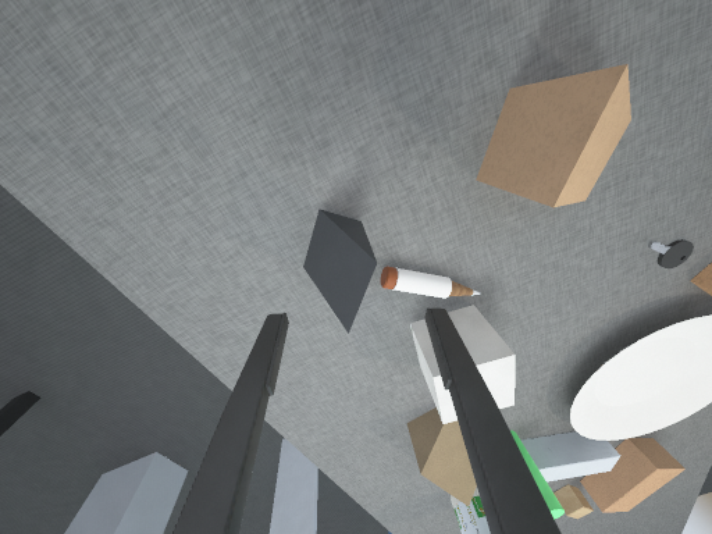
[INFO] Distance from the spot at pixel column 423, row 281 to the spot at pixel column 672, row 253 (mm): 228
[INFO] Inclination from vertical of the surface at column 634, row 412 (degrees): 68
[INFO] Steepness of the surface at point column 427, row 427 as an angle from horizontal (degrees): 90
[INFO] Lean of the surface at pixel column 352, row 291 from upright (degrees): 25
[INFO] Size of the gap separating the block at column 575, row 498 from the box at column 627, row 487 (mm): 15
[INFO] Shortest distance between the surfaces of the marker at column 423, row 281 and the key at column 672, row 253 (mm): 153
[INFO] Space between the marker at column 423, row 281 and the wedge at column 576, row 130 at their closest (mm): 76
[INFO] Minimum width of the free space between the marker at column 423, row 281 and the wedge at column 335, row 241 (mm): 29
